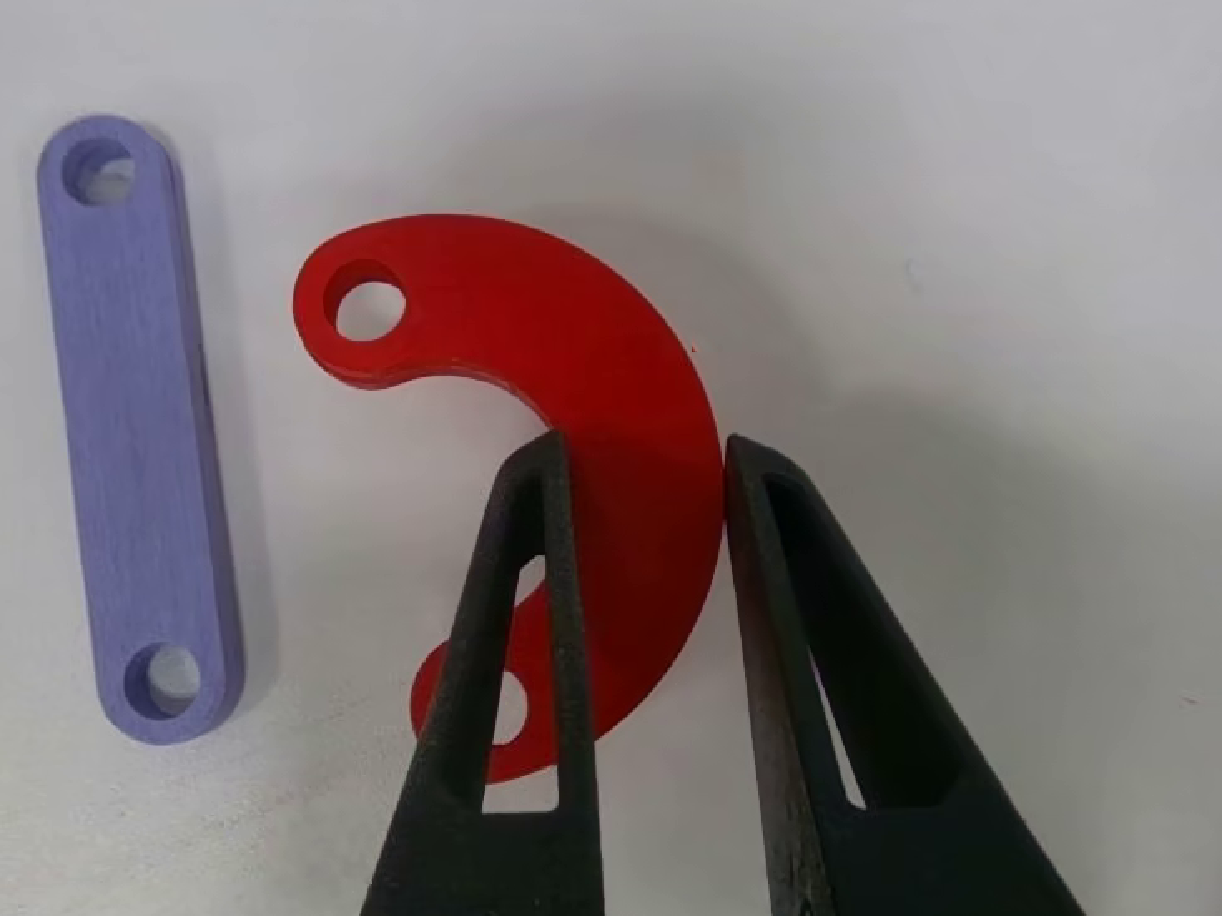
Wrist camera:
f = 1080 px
For my lab report, what is the width of the short purple plastic strip @ [138, 428]?
a) 0.8 inches
b) 1.3 inches
a

The short purple plastic strip @ [138, 428]: how long?
a) 15.1 inches
b) 3.4 inches
c) 1.6 inches
d) 7.2 inches
b

How far is the short purple plastic strip @ [138, 428] from me, looking through this camera?
a) 5.7 inches
b) 2.6 inches
c) 0.5 inches
d) 1.2 inches
a

